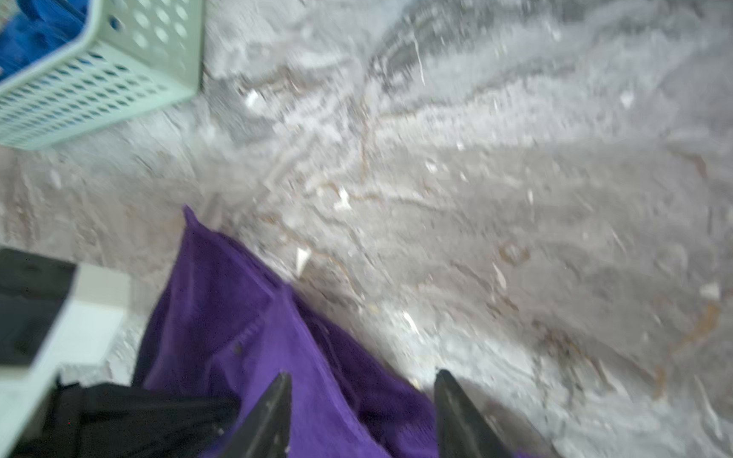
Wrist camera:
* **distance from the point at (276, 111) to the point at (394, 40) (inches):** 3.9
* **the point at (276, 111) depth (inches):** 8.5
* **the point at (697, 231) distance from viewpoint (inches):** 4.9
